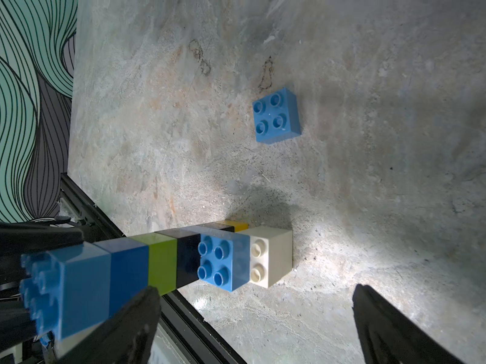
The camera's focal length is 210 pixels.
end effector to the blue square lego brick near (276, 120) axial	9.3 centimeters
the blue square lego brick near (276, 120) above/below tool axis (wrist cam)	up by 5.6 centimeters
the blue square lego brick near (276, 120) lateral offset from jaws	right by 1.7 centimeters
